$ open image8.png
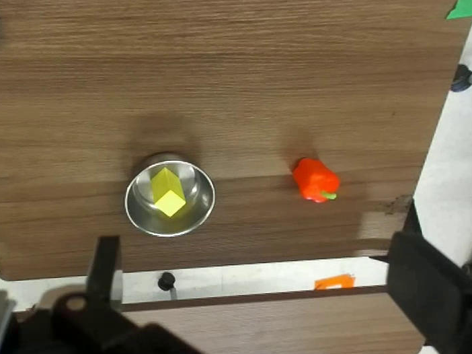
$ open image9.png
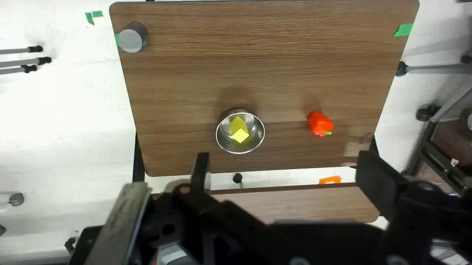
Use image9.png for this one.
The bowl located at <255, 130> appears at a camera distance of 70.5 cm.
